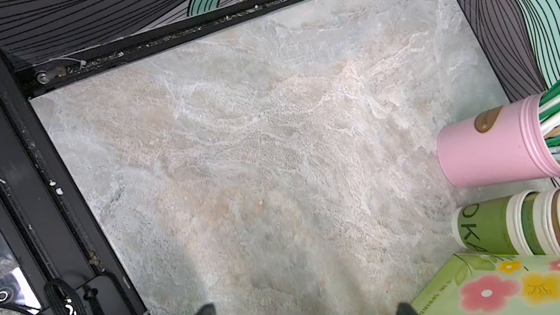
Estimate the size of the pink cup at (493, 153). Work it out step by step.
Actual span ≈ 14.6 cm
Edge pixels: (443, 171), (542, 137)
Apparent span = sqrt((542 - 443)^2 + (171 - 137)^2) = 105 px
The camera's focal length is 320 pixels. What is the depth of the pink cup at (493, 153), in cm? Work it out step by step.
Distance from the camera = focal length * actual span / apparent span = 320 * 14.6 / 105 = 44.5 cm
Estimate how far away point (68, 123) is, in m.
0.305
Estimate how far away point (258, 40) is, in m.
0.420
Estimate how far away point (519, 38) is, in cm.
64.4
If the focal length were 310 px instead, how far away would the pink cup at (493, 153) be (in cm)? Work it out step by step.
Distance from the camera = focal length * actual span / apparent span = 310 * 14.6 / 105 = 43.1 cm
